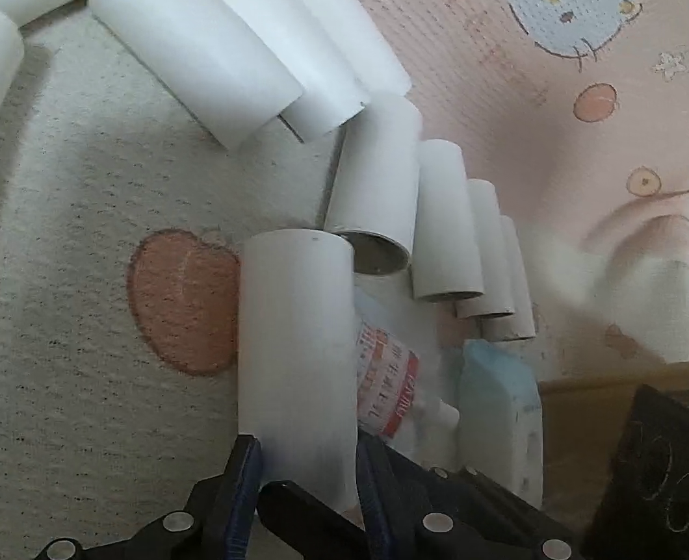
Input: Which is farther from the spot the photo was taken from, the spot at (433, 266) or the held tube at (298, 355)? Answer in JSON.
Output: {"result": "spot at (433, 266)"}
Input: Estimate the distance from the camera to the spot at (423, 367). I need it in m. A rough figure will do. Answer in JSON.
Output: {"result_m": 0.22}
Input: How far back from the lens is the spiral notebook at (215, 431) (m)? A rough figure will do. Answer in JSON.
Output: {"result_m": null}
Input: I'm checking: the spot at (347, 365) further than 0.17 m from the camera? Answer in JSON.
Output: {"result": false}
